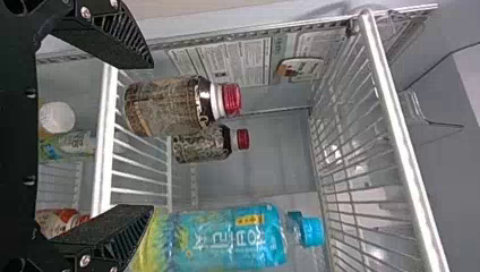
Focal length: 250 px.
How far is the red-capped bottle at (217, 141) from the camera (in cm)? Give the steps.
Real span ≈ 13.0 cm
Endpoints: (172, 147), (248, 138)
Span in the image = √((248 - 172)² + (147 - 138)²) = 77 px
Depth = focal length · real span / span in the image = 250 · 13.0 / 77 = 42.2 cm
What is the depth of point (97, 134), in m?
0.24
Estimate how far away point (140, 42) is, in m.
0.16
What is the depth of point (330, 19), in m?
0.29
